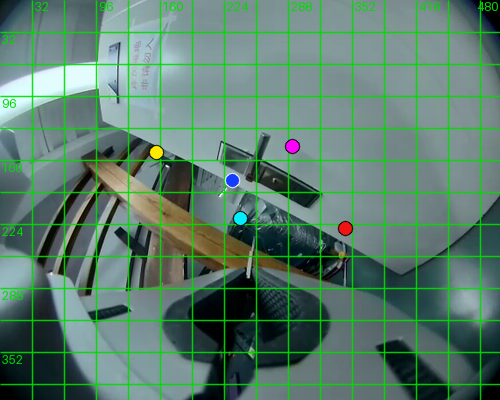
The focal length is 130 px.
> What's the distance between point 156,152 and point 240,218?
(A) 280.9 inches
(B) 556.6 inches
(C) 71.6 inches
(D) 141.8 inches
(D)
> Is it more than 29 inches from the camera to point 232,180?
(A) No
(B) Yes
(A)
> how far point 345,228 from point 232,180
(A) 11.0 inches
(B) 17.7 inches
(B)
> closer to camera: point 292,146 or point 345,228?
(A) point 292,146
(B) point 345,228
(A)
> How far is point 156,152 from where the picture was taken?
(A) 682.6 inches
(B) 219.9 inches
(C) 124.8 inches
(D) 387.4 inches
(C)
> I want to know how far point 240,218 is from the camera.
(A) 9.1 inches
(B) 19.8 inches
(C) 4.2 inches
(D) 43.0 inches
(D)
